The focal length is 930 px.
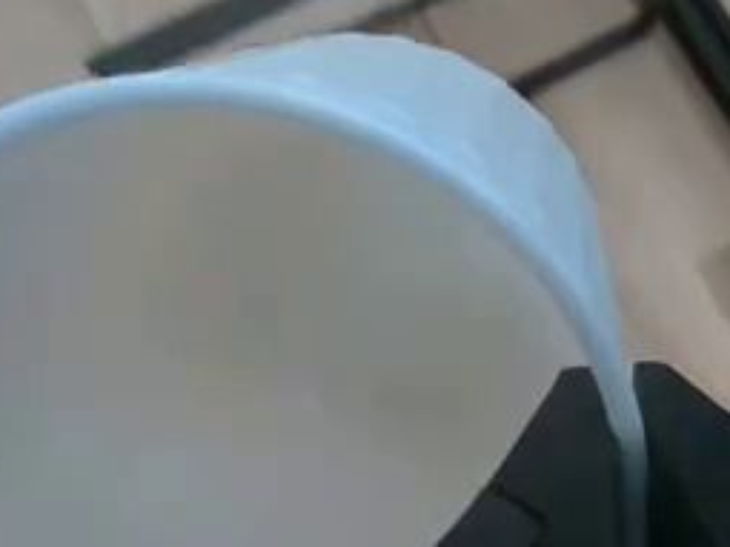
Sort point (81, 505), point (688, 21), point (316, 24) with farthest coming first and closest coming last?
point (688, 21) > point (316, 24) > point (81, 505)

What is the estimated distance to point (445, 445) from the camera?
0.145 meters

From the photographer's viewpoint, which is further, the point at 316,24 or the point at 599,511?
the point at 316,24

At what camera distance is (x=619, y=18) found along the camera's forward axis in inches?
16.14

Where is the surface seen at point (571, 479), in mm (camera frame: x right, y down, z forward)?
(17, 17, 74)

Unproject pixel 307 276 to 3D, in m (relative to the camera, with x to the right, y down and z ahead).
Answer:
(-0.008, 0.000, 0.142)

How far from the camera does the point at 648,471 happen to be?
0.081 metres

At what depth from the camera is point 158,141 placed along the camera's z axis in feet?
0.415

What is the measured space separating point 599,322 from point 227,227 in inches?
2.52

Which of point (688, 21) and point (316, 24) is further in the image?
point (688, 21)

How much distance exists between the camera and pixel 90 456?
139 mm

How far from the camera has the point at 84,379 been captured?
13.8 centimetres

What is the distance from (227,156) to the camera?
13.1 centimetres

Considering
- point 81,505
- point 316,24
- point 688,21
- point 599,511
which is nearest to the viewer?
point 599,511

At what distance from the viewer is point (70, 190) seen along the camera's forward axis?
0.125m

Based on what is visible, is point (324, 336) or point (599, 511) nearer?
point (599, 511)

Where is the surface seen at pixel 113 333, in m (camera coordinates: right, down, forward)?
(-0.035, 0.008, 0.138)

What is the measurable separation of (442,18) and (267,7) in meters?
0.165

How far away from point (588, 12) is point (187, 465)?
0.331m

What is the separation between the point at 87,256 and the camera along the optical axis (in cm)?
13.2

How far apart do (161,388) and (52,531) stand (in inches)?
0.92

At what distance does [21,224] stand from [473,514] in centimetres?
7.8
